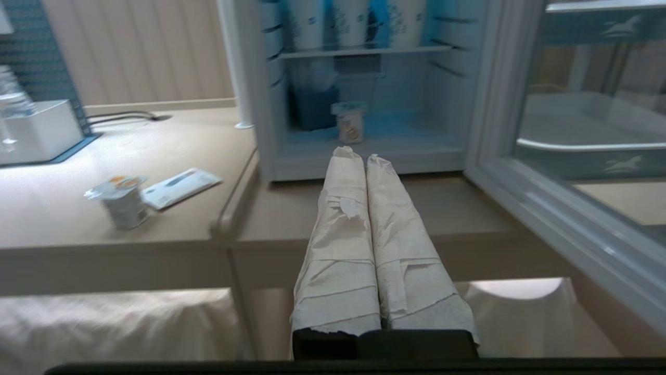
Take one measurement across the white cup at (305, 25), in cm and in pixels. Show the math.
True span ≈ 5.9 cm
Edge pixels: (290, 25), (323, 25)
Span in pixels = 323 - 290 = 33 px
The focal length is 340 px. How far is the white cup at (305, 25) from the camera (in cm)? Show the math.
Distance from the camera = focal length × true span / span in pixels = 340 × 5.9 / 33 = 60.8 cm
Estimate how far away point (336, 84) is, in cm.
64.9
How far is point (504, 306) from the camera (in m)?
0.68
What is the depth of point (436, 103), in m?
0.66
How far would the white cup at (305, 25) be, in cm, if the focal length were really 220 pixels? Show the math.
Distance from the camera = focal length × true span / span in pixels = 220 × 5.9 / 33 = 39.3 cm
